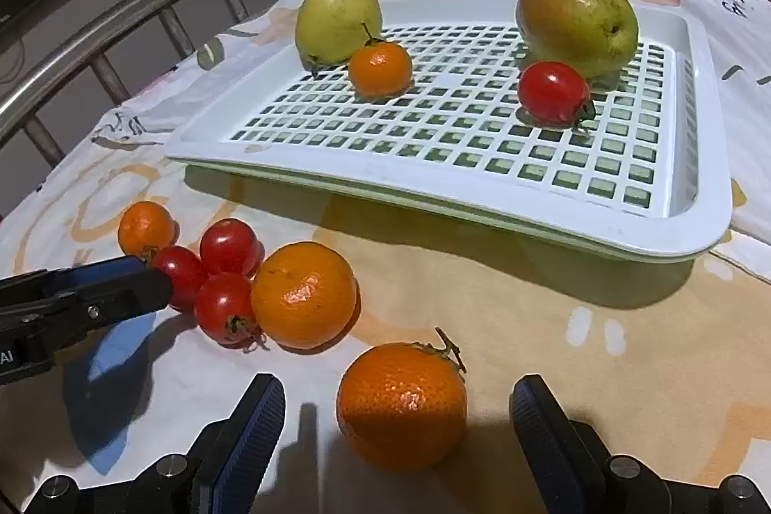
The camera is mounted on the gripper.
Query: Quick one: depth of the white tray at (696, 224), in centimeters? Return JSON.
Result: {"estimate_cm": 10.7}
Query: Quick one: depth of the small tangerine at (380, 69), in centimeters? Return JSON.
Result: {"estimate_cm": 23.1}
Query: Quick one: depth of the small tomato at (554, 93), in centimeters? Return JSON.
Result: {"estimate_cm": 17.4}
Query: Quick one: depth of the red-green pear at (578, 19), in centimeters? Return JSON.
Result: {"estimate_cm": 17.2}
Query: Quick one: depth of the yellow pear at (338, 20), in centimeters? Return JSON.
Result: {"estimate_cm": 27.2}
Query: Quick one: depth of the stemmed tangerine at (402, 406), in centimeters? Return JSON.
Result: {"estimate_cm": 10.9}
